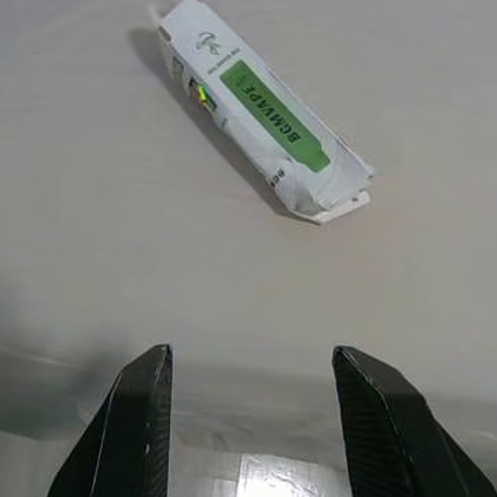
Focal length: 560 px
the green label at 278,118 distance to camera: 29.2 cm.
the small white packet at 316,176 width across: 3.9 cm.
Euclidean the green label at 278,118–the small white packet at 316,176: 3.8 cm.
